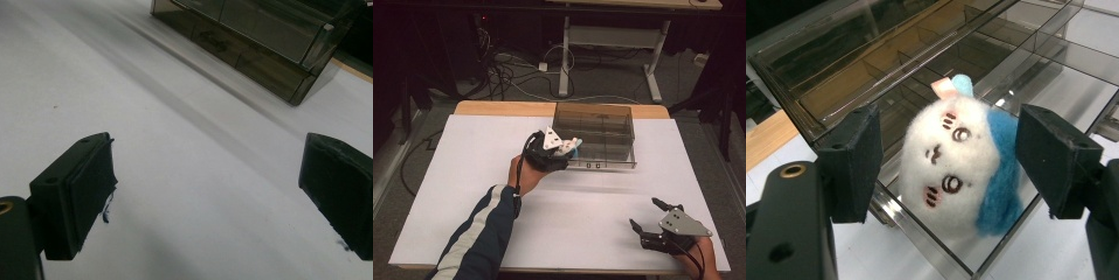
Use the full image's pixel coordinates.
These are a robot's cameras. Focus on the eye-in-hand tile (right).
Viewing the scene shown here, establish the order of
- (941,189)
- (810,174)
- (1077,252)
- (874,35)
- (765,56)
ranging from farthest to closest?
(874,35) > (765,56) > (1077,252) > (941,189) > (810,174)

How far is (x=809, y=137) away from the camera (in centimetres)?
11.8

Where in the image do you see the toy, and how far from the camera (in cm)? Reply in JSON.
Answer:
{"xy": [959, 160], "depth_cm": 10.0}

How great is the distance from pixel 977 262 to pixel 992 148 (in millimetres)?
101

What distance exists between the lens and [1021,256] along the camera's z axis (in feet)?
0.537

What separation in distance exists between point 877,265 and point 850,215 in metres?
0.117

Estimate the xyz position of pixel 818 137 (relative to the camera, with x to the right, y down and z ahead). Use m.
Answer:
(-0.052, -0.001, 0.117)

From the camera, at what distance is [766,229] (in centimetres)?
5.5

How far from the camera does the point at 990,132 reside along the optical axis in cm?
10.5

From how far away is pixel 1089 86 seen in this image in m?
0.243

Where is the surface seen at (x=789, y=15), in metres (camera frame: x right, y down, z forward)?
(-0.763, -0.665, 1.345)

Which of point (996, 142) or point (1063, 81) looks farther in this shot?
point (1063, 81)

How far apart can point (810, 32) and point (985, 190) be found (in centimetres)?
19.1

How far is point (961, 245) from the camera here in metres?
0.175

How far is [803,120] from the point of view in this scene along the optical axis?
12.6 cm

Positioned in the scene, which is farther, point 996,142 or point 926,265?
point 926,265

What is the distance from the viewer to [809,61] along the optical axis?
21.2cm

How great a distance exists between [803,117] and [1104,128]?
14.7 centimetres
